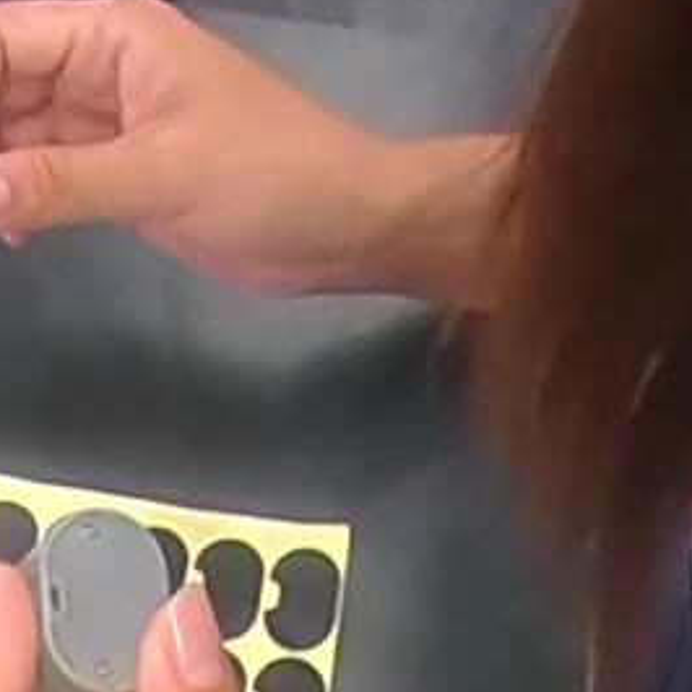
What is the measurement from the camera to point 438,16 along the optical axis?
54.8 centimetres

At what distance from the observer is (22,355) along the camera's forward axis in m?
0.45

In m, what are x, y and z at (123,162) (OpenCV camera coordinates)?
(-0.054, -0.044, 0.362)

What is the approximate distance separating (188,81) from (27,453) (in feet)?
0.42

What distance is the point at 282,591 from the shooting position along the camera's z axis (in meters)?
0.42

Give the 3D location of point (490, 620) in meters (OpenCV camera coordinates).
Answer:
(0.041, 0.078, 0.427)

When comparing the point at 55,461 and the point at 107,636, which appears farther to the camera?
the point at 55,461

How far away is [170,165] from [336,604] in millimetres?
137

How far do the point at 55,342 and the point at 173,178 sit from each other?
11.5cm

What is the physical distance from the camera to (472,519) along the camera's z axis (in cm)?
43.4

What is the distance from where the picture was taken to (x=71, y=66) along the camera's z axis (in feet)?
1.23

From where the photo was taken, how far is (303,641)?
41.5 cm

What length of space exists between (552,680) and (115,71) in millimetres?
202

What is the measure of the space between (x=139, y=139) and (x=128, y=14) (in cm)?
3.3

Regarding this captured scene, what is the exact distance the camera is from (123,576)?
260 millimetres

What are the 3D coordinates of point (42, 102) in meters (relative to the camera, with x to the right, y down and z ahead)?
(-0.081, -0.065, 0.396)

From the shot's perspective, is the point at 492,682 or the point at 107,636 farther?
the point at 492,682

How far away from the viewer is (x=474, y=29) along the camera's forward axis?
0.56m

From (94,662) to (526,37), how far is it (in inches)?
15.11

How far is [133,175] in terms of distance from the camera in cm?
36.0
